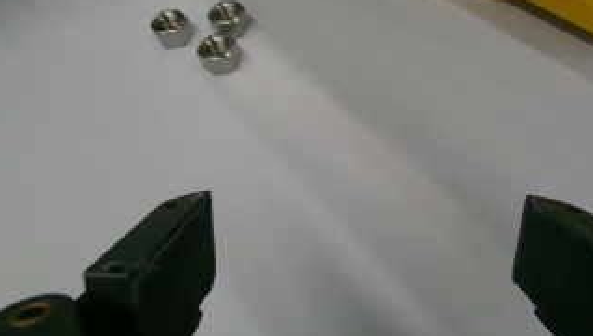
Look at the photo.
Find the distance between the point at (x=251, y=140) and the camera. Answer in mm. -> 212 millimeters
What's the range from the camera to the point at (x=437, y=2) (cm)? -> 24.3 centimeters
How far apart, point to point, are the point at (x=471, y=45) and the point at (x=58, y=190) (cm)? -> 23.4 centimeters
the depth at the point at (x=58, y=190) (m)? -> 0.217 meters
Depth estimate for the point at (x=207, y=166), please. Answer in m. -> 0.208 meters
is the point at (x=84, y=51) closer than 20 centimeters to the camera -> no
